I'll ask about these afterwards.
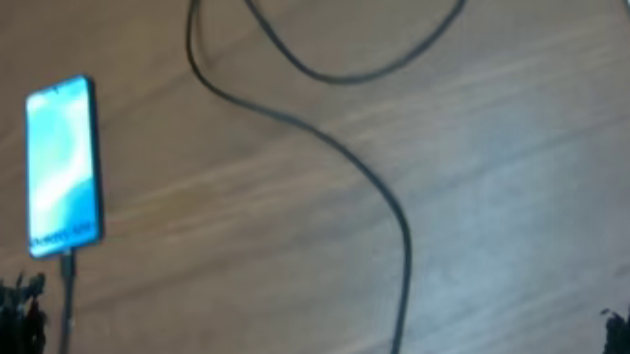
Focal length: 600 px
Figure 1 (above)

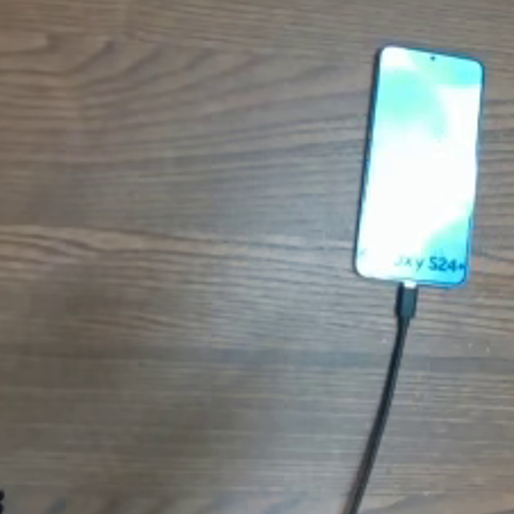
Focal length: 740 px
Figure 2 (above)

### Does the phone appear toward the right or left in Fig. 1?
left

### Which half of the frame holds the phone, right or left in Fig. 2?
right

